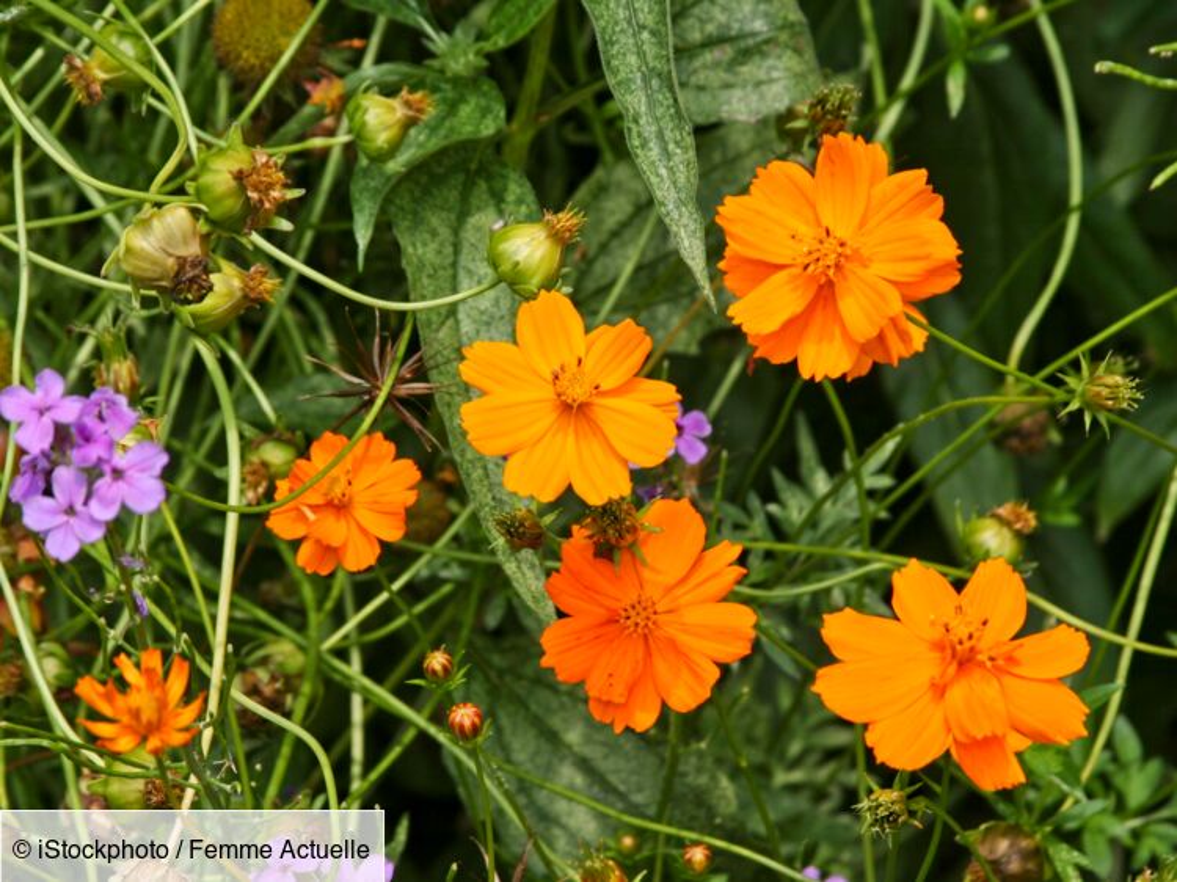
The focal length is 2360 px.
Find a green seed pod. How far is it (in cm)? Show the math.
Location: (240, 185)
Endpoints: (201, 156), (281, 225)
Span in the image = sqrt((281 - 201)**2 + (225 - 156)**2) = 106 px
Physical span ~ 2.0 cm
Depth = focal length * physical span / span in the image = 2360 * 2.0 / 106 = 44.5 cm
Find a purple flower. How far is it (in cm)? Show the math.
Location: (63, 515)
Endpoints: (60, 466), (66, 559)
Span in the image = sqrt((66 - 60)**2 + (559 - 466)**2) = 93 px
Physical span ~ 1.7 cm
Depth = focal length * physical span / span in the image = 2360 * 1.7 / 93 = 43.1 cm
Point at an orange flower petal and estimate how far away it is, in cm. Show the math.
Location: (876, 685)
Endpoints: (821, 697), (939, 670)
Span in the image = sqrt((939 - 821)**2 + (697 - 670)**2) = 121 px
Physical span ~ 2.2 cm
Depth = focal length * physical span / span in the image = 2360 * 2.2 / 121 = 42.9 cm
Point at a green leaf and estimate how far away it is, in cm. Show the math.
Location: (446, 269)
Endpoints: (446, 156), (540, 617)
Span in the image = sqrt((540 - 446)**2 + (617 - 156)**2) = 470 px
Physical span ~ 10.0 cm
Depth = focal length * physical span / span in the image = 2360 * 10.0 / 470 = 50.2 cm
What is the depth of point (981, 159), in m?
0.63
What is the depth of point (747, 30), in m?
0.53
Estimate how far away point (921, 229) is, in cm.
44.6
